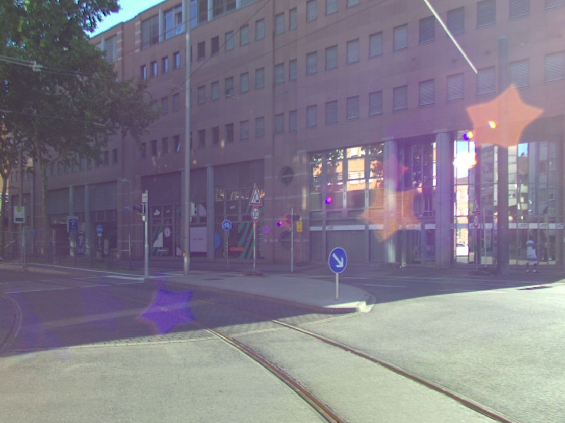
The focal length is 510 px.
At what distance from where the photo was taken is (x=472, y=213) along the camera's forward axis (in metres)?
27.4

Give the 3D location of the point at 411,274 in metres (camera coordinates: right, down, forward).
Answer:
(5.38, 2.62, 22.16)

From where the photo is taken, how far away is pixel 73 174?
4797 centimetres

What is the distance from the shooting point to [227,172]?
36001 mm

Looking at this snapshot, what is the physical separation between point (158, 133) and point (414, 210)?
21306mm

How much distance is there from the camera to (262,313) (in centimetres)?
996

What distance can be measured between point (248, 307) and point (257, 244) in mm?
23442

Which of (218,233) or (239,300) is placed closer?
(239,300)

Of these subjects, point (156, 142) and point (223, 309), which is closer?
point (223, 309)

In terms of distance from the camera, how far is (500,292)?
1401cm

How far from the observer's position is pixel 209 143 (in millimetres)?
36770

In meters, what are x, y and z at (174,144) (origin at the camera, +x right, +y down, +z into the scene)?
(-8.47, -5.08, 39.36)

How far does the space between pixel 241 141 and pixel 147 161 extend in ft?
33.8

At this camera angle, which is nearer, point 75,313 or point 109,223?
point 75,313

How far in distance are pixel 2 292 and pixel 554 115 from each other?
23815 mm

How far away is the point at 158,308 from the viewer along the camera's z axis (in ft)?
33.9

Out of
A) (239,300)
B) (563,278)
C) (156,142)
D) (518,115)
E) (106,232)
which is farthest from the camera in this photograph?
(106,232)

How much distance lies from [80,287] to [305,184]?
63.5 feet

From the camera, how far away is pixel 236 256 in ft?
115

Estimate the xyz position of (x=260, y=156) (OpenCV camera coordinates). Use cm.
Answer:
(-153, -354, 3417)

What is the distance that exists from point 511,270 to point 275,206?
1437cm

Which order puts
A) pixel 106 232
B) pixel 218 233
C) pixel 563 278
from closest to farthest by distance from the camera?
pixel 563 278
pixel 218 233
pixel 106 232

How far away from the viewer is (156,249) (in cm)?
4054
